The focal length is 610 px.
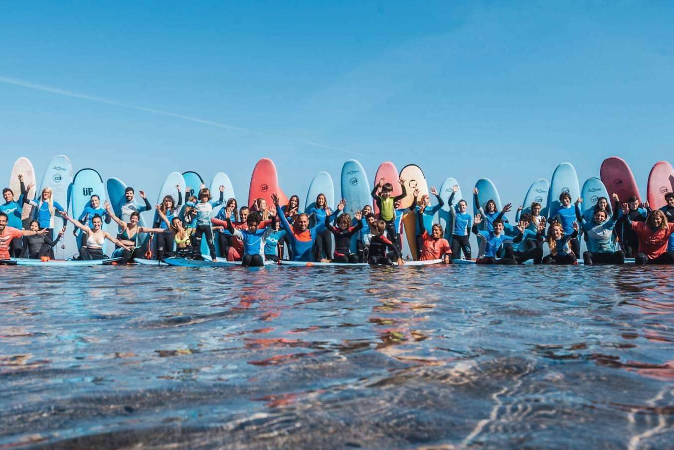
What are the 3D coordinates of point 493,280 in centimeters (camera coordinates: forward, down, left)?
(727, 65, -183)

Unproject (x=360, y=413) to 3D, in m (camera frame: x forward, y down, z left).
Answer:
(1.63, 0.51, -0.06)

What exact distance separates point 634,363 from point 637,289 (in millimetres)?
3871

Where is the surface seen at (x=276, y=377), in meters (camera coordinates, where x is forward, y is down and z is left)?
(2.04, 0.51, 0.20)

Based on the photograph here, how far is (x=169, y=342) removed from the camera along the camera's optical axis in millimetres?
2717

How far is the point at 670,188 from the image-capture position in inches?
604

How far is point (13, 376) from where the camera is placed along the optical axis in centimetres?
201

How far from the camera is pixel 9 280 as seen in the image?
22.7 ft

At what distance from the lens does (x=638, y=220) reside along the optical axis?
1270 cm

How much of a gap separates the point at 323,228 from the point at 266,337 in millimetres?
10024

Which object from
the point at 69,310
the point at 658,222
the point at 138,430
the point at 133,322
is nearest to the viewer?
the point at 138,430

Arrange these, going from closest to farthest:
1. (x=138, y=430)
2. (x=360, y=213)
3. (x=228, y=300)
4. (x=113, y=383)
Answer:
1. (x=138, y=430)
2. (x=113, y=383)
3. (x=228, y=300)
4. (x=360, y=213)

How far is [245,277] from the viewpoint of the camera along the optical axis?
7.95 meters

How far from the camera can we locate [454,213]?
15.0 metres

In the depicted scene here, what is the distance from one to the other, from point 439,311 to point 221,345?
1.79 meters

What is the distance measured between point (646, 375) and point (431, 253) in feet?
35.3

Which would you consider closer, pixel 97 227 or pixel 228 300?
pixel 228 300

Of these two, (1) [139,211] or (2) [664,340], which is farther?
(1) [139,211]

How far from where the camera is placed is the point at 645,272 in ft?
28.3

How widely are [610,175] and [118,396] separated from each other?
626 inches

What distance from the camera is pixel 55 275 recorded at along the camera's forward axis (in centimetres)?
808

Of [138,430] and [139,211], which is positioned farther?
[139,211]

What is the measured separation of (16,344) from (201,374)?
1103mm
